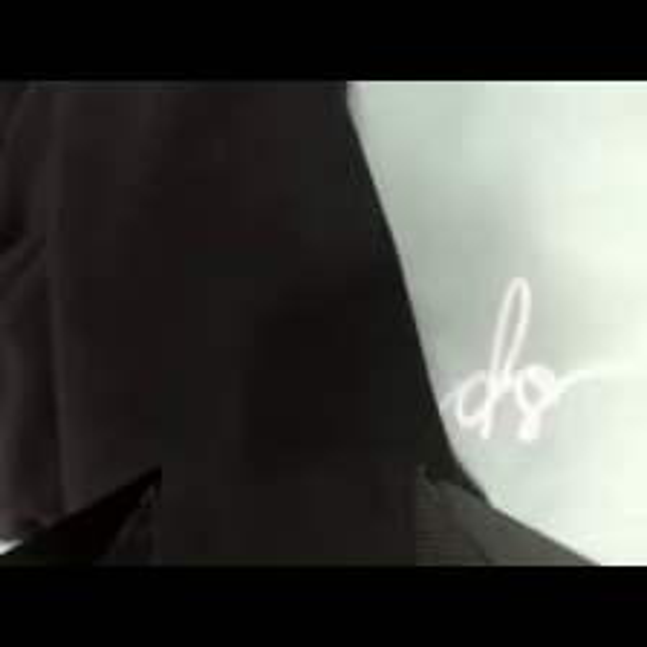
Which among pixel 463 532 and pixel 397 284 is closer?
pixel 463 532

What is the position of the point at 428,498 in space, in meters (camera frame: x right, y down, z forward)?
(0.040, 0.038, 0.179)

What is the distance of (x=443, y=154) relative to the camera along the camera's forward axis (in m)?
0.200

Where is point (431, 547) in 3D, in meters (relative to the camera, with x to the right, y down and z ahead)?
(0.040, 0.050, 0.178)

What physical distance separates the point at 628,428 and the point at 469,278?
63 millimetres

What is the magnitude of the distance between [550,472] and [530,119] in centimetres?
10.6

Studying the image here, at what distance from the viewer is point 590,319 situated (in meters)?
0.190

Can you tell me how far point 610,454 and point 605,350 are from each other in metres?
0.032

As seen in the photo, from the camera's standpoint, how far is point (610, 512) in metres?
0.202

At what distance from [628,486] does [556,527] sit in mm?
26

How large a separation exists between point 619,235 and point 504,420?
0.213 ft

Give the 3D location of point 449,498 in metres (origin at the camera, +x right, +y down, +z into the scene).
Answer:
(0.043, 0.036, 0.170)

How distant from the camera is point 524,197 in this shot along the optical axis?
191 millimetres

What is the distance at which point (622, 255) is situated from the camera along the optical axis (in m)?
0.182

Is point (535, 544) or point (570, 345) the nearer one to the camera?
point (535, 544)

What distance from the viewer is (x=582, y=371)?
19.5 cm

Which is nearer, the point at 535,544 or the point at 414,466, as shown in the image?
the point at 535,544

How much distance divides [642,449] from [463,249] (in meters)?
0.078

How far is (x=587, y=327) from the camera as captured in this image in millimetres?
191

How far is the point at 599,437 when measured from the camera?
19.8 cm

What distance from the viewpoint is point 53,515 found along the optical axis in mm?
315
